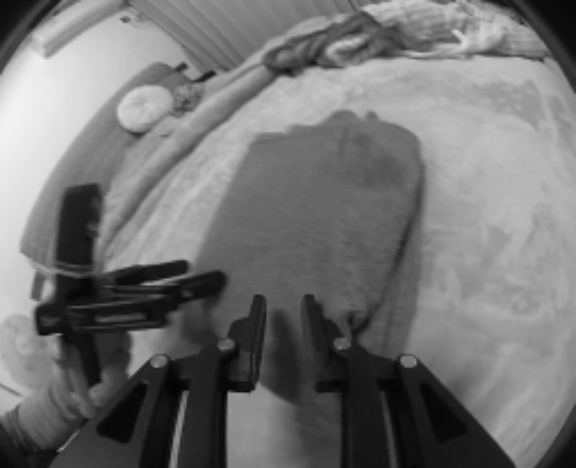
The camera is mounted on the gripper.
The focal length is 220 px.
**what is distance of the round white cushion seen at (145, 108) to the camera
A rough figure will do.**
93 centimetres

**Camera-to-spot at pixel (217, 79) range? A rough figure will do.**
102 centimetres

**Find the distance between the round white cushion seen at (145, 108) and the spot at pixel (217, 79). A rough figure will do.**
47 centimetres

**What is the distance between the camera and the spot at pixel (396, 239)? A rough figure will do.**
13 centimetres

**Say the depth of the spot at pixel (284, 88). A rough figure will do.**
42 centimetres

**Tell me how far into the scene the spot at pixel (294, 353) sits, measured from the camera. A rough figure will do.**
13 centimetres

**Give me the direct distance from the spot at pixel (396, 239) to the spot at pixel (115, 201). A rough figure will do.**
89 centimetres

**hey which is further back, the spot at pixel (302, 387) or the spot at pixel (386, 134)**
the spot at pixel (386, 134)

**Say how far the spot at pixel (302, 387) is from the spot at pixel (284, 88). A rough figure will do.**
54 centimetres

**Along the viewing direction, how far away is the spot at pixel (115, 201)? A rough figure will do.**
65 centimetres

